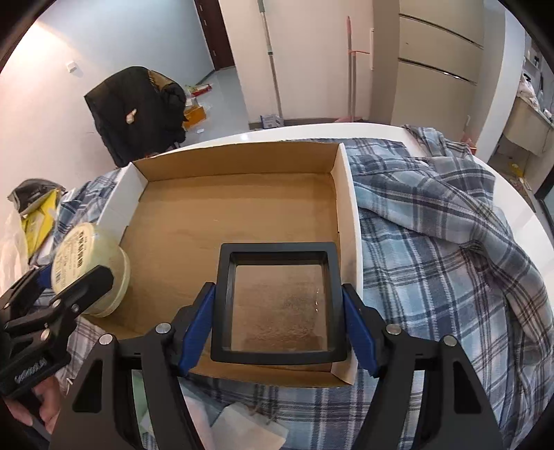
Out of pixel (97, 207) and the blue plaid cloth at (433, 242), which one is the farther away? The more distant is pixel (97, 207).
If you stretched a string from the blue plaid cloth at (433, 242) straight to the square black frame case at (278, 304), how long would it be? Close to 15.7 centimetres.
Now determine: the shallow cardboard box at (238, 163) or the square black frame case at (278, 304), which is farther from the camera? The farther one is the shallow cardboard box.
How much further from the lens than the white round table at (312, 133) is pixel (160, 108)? Depth difference is 72.4 centimetres.
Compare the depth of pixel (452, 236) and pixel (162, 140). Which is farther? Pixel (162, 140) is deeper.
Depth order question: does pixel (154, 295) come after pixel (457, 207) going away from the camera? Yes.
